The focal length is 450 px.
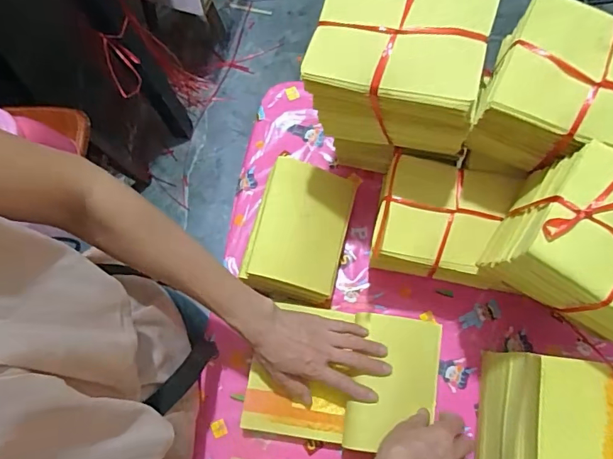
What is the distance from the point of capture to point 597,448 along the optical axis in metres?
0.410

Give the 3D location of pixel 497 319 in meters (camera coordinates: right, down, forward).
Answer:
(0.261, 0.123, 0.598)

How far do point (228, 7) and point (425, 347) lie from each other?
1.484m

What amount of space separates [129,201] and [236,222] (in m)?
0.263

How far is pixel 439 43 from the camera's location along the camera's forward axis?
0.416m

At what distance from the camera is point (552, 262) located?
1.204ft

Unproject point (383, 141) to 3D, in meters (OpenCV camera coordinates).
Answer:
(0.092, -0.103, 0.533)

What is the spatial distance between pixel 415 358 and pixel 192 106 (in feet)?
4.198

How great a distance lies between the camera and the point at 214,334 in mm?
609

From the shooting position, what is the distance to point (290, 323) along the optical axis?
0.509 m

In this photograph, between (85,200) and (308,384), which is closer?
(85,200)

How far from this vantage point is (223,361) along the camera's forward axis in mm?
605

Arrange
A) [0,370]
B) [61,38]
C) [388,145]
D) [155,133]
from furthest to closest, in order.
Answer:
[155,133], [61,38], [388,145], [0,370]

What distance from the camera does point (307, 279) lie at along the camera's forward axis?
0.558 metres

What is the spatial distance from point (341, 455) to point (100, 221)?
1.336 ft

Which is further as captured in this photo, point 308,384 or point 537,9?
point 308,384

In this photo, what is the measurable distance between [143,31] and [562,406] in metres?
1.202

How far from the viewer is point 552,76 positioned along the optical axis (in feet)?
1.321

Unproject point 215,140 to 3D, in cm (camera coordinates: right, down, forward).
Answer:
(-29.6, -29.0, 152.5)

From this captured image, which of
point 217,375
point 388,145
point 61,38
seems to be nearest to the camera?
point 388,145

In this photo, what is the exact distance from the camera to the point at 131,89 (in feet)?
3.572

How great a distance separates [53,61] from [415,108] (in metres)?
1.499

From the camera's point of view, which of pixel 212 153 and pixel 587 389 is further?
pixel 212 153
